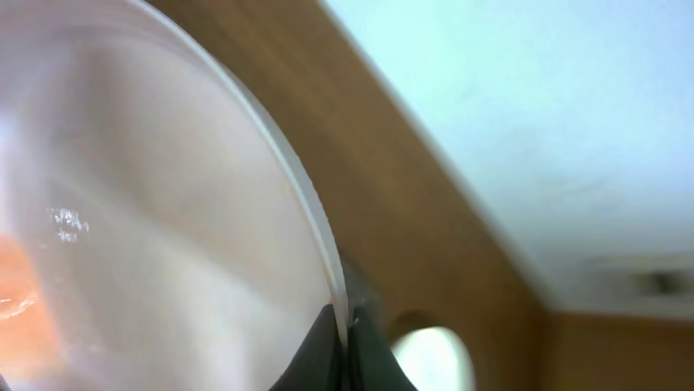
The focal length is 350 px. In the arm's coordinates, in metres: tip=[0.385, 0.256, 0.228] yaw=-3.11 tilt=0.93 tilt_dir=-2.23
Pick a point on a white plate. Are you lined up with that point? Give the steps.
White plate: at (164, 218)
Where the gripper would land, going straight down: (303, 317)
Error right in the image ≈ -0.035 m
Error up in the image ≈ 0.031 m
Image right, in the arm's axes = (cos(yaw), sin(yaw)) = (cos(-3.11), sin(-3.11)) = (-1.000, -0.032)
Image up, in the arm's axes = (-sin(yaw), cos(yaw)) = (0.032, -1.000)
Move = error right × image right + error up × image up = -0.035 × (-1.000, -0.032) + 0.031 × (0.032, -1.000) = (0.036, -0.030) m
Goal = tip + move = (0.385, 0.256) + (0.036, -0.030) = (0.421, 0.226) m
Length of the move = √(0.036² + (-0.030)²) = 0.047 m
Lined up (within 0.02 m)? 0.047 ≥ 0.02, so no
